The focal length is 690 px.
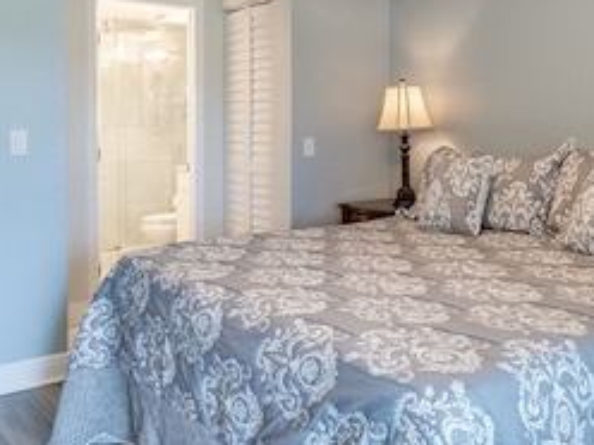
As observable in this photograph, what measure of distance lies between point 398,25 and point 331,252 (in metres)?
2.28

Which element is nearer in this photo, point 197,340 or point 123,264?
point 197,340

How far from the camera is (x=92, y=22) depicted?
4.50 m

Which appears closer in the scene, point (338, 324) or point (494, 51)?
point (338, 324)

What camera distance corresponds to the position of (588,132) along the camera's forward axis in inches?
130

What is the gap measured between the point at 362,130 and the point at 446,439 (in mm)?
3318

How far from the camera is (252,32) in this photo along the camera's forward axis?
463 centimetres

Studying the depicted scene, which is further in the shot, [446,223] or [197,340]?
[446,223]

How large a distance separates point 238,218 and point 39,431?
2.18 metres

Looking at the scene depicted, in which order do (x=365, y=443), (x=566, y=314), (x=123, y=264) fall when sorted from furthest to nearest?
(x=123, y=264) → (x=566, y=314) → (x=365, y=443)

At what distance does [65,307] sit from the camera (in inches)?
146

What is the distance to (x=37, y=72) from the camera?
3483 mm

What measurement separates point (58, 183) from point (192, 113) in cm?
157

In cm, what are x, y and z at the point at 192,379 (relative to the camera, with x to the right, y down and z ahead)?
(-28, 45, 218)

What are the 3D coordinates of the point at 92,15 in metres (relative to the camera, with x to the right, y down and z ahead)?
(-1.26, -1.32, 4.50)

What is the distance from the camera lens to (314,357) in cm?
171

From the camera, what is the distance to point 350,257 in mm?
2685

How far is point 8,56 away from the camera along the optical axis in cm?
341

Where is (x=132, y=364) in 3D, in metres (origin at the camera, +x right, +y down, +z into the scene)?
(-0.54, 0.48, 2.62)

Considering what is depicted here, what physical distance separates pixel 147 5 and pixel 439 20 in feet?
6.77

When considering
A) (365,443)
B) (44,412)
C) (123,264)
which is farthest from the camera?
(44,412)

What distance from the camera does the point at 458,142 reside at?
4106 millimetres

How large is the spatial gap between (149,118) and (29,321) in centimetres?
290
